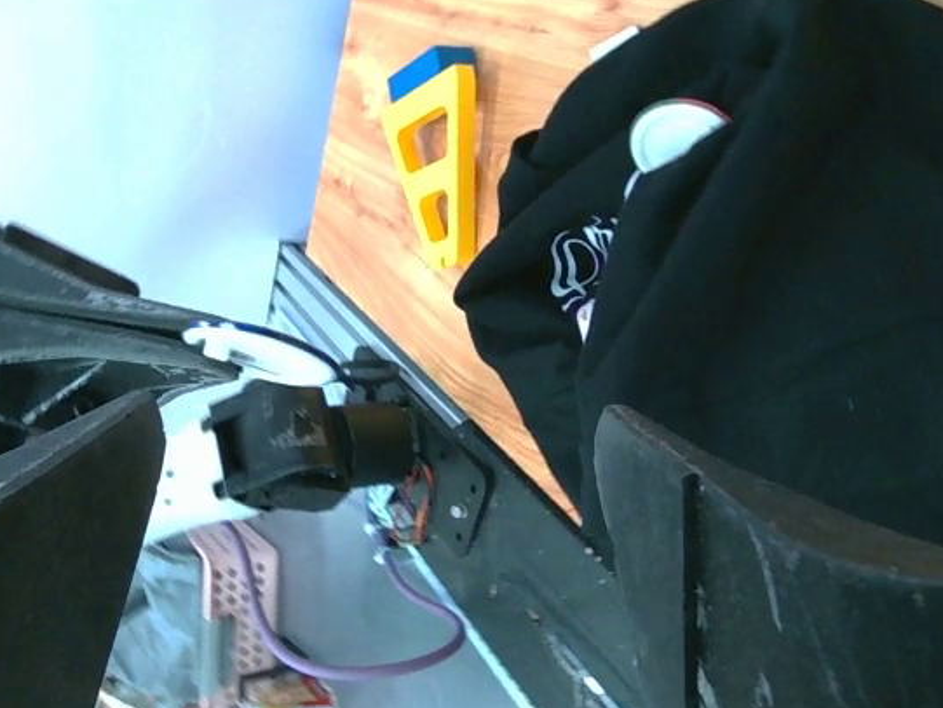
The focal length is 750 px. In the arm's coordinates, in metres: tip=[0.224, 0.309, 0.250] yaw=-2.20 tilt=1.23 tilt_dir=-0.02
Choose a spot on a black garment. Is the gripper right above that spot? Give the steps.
Black garment: pixel (867, 325)
Going straight down, the gripper lands at: (826, 378)
Offset right in the image ≈ 0.007 m
Offset up in the image ≈ 0.016 m
Image right, in the arm's axes = (cos(yaw), sin(yaw)) = (cos(-2.20), sin(-2.20)) = (-0.589, -0.808)
Image up, in the arm's axes = (-sin(yaw), cos(yaw)) = (0.808, -0.589)
Move = offset right × image right + offset up × image up = 0.007 × (-0.589, -0.808) + 0.016 × (0.808, -0.589) = (0.009, -0.015) m
Goal = tip + move = (0.224, 0.309) + (0.009, -0.015) = (0.233, 0.294) m
Length of the move = √(0.009² + (-0.015)²) = 0.017 m
Lined up (within 0.02 m)? 0.017 < 0.02, so yes
